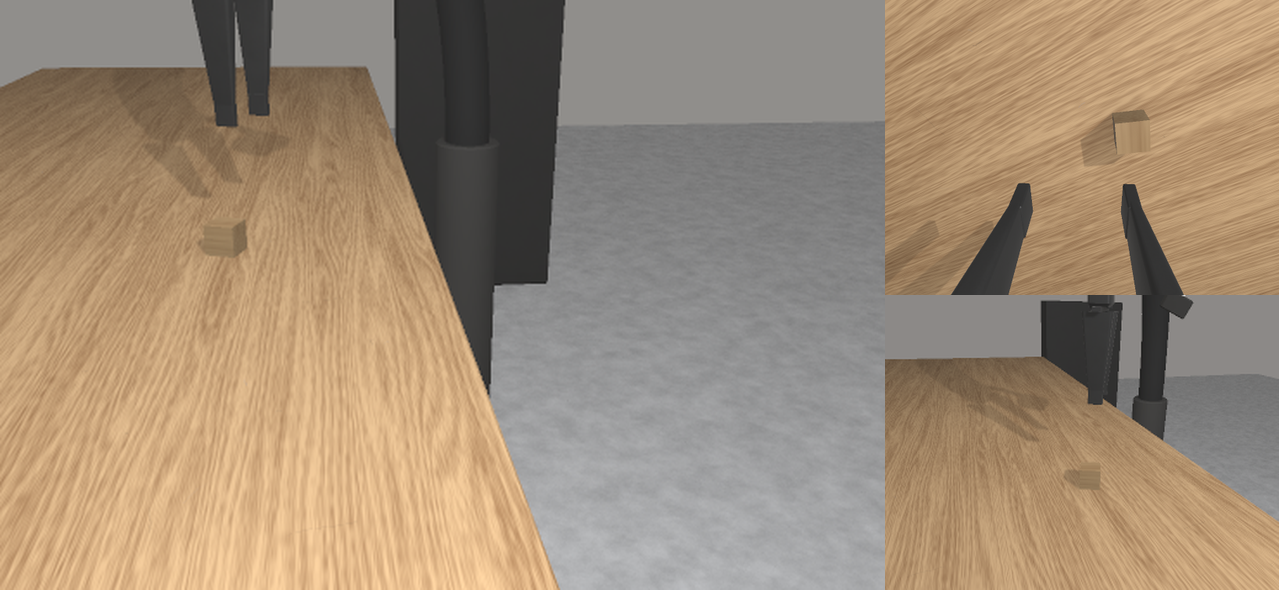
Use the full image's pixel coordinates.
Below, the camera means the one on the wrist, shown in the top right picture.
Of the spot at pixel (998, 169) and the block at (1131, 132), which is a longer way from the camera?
the spot at pixel (998, 169)

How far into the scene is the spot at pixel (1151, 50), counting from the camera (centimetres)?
22.1 centimetres

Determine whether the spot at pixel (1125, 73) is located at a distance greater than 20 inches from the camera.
no

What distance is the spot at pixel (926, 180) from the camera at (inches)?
11.3 inches

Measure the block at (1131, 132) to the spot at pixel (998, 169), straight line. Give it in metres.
0.147 metres

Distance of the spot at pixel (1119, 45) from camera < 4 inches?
no

